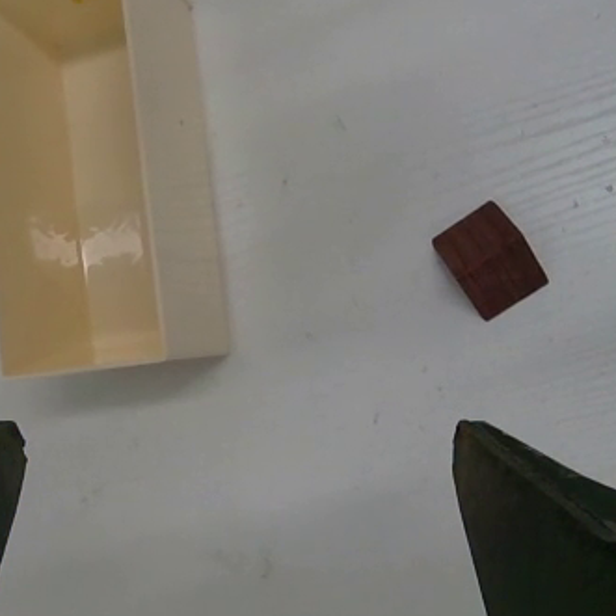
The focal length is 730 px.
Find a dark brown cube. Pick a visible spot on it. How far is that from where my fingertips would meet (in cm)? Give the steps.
Where the fingertips would meet: pixel (231, 436), depth ≈ 14.9 cm
Dark brown cube: pixel (484, 248), depth ≈ 28.1 cm
Ahead = object depth − fingertip depth = 28.1 − 14.9 = 13.2 cm
Right of the fingertips ≈ 9.2 cm
Down from the fingertips ≈ -5.8 cm
Straight-line distance = √(ahead² + right² + down²) = √(13.2² + 9.2² + (-5.8)²) = 17.1 cm
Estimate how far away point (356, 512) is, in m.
0.316
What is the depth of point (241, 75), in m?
0.326
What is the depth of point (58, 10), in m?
0.315
